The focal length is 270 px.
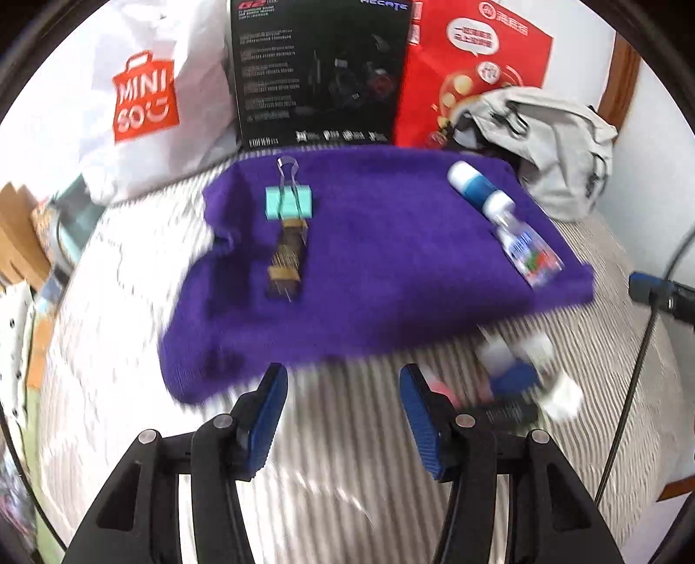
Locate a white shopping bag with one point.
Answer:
(143, 95)

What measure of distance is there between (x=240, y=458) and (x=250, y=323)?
0.09 m

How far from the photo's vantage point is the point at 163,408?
5.31 inches

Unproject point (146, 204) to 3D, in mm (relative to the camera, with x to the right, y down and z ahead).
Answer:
(-258, -105, 262)

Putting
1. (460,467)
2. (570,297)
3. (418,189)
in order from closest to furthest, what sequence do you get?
(460,467) → (570,297) → (418,189)

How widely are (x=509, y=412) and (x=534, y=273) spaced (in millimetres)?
132

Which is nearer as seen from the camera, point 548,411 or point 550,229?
point 548,411

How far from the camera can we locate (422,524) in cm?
10.3

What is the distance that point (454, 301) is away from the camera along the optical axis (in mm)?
194

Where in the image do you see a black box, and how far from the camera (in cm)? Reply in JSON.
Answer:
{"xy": [320, 73], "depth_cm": 25.2}

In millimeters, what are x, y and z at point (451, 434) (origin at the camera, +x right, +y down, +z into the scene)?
(32, 46, 67)

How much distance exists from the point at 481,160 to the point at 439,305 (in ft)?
0.74

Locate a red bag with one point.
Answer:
(470, 73)

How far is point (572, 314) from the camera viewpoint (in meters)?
0.20

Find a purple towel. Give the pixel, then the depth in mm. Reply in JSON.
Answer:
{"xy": [370, 269], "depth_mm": 207}

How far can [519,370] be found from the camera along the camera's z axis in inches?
5.24

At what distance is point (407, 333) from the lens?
0.514 feet

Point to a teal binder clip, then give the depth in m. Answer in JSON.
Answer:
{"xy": [288, 202], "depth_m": 0.234}

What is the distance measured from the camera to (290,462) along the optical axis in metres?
0.13

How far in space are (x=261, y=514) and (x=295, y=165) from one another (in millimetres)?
272

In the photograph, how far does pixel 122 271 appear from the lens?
0.659 ft

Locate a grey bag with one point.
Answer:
(561, 147)

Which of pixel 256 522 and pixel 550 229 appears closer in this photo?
pixel 256 522
